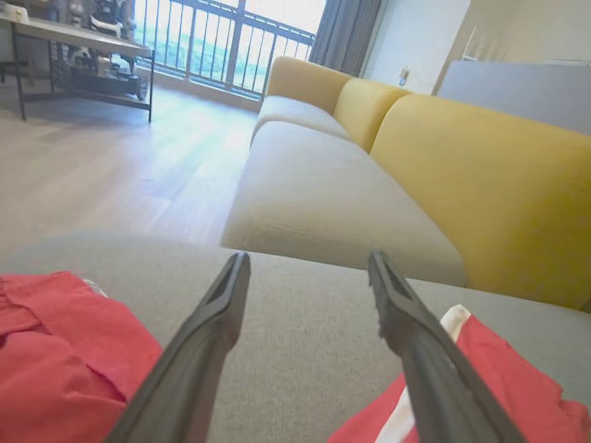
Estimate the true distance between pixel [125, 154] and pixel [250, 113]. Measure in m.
1.65 m.
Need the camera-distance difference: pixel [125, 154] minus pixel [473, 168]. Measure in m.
0.65 m.
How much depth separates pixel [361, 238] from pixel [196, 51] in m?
2.20 m.
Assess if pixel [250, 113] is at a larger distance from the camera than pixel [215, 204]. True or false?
True.
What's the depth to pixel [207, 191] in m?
1.32 m.
